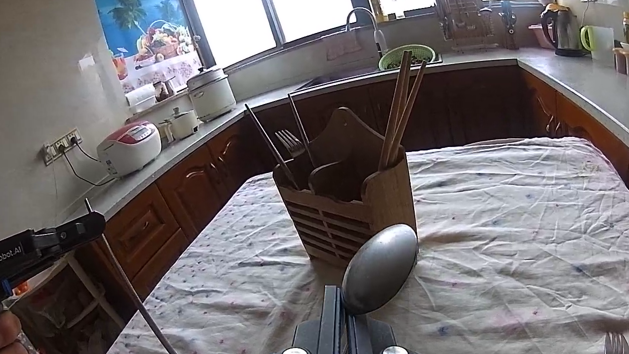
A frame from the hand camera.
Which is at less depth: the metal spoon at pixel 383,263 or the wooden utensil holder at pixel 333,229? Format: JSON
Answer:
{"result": "metal spoon"}
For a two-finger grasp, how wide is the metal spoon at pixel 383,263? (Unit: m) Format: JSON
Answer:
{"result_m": 0.019}
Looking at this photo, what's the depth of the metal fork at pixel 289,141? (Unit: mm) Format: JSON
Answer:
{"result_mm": 380}
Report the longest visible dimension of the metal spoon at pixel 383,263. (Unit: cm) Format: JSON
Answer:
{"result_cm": 3.7}
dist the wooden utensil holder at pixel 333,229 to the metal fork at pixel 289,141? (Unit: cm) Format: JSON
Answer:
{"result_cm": 13.1}
